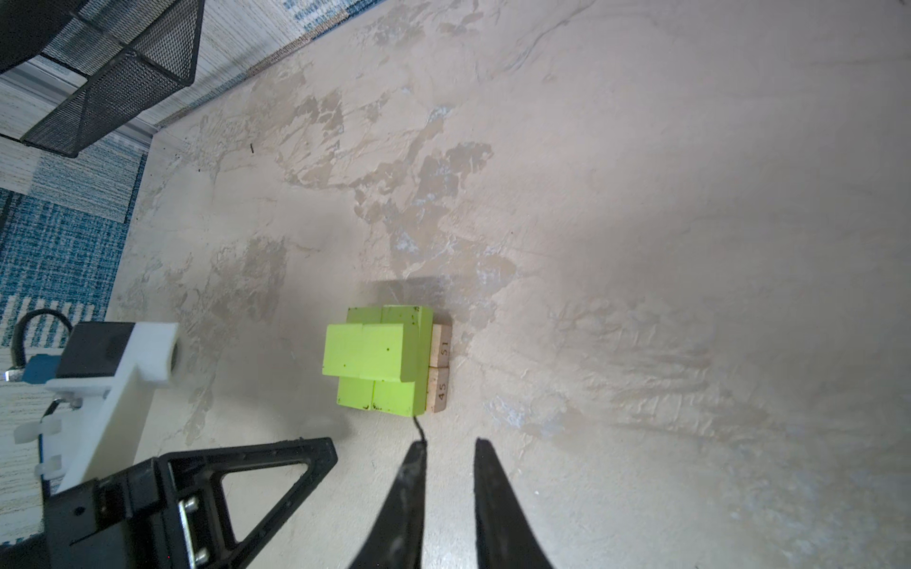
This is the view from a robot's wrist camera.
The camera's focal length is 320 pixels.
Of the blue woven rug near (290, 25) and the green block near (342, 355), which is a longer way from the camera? blue woven rug
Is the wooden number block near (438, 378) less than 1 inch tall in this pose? Yes
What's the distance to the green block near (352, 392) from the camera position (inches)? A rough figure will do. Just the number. 8
